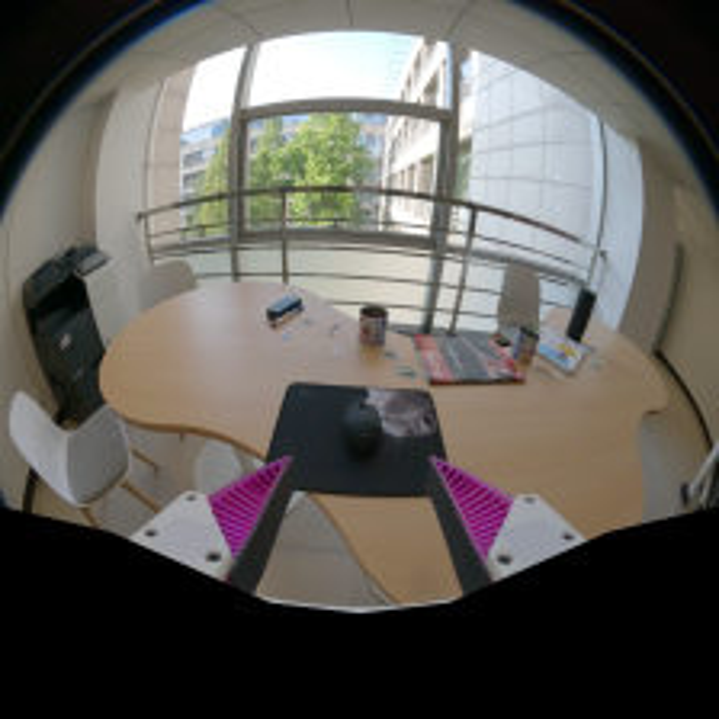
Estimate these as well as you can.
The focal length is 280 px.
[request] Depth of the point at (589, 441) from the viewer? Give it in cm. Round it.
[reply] Around 46 centimeters.
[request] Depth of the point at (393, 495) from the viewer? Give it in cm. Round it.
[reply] Around 38 centimeters.
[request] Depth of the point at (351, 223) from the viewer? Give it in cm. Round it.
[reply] Around 179 centimeters.
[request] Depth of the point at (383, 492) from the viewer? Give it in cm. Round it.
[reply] Around 39 centimeters.
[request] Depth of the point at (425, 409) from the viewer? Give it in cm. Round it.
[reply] Around 54 centimeters.
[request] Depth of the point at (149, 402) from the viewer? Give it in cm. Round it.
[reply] Around 48 centimeters.
